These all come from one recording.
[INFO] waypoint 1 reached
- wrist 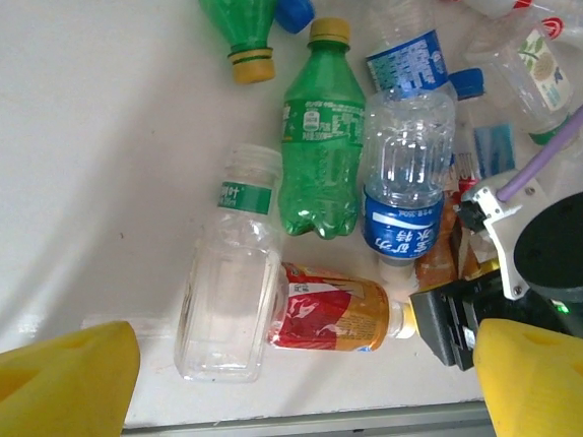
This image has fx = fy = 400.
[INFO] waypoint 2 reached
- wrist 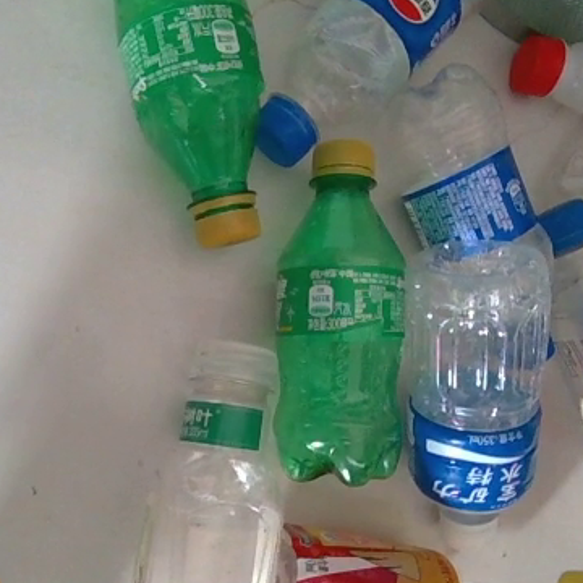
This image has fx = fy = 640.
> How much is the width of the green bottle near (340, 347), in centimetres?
5.8 centimetres
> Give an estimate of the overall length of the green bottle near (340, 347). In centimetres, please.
15.6 centimetres
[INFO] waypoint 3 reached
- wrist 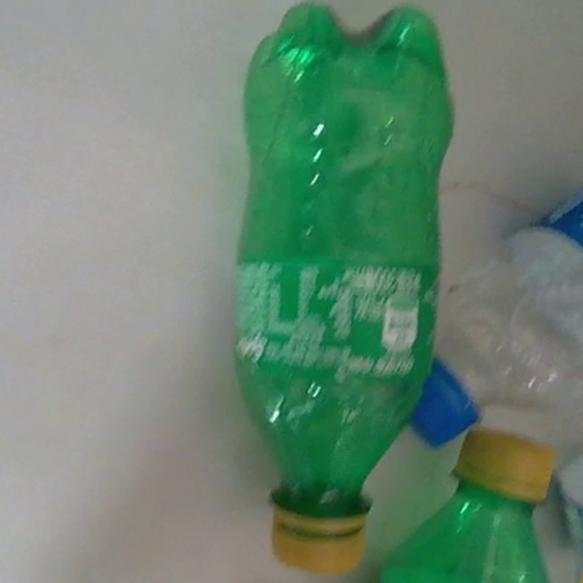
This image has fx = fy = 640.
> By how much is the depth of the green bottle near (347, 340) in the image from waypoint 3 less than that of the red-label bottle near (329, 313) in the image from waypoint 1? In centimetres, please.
12.1 centimetres
